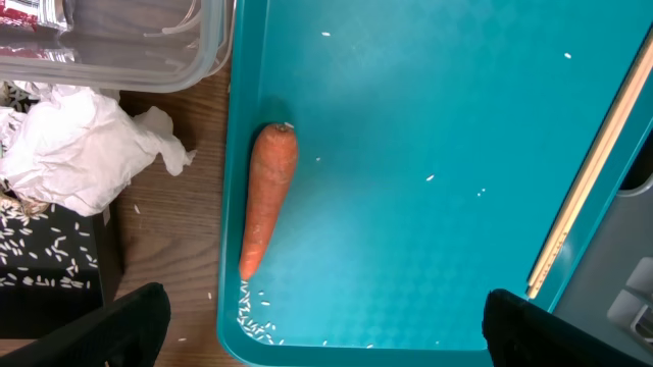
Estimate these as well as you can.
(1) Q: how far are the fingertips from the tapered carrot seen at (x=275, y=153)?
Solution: about 5.0 in
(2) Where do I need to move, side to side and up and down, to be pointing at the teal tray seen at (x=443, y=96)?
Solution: 3.2 in to the right, then 1.0 in up
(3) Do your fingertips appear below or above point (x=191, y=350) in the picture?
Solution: above
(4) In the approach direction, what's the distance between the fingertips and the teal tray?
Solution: about 6.4 in
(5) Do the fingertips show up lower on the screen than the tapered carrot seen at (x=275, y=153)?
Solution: yes
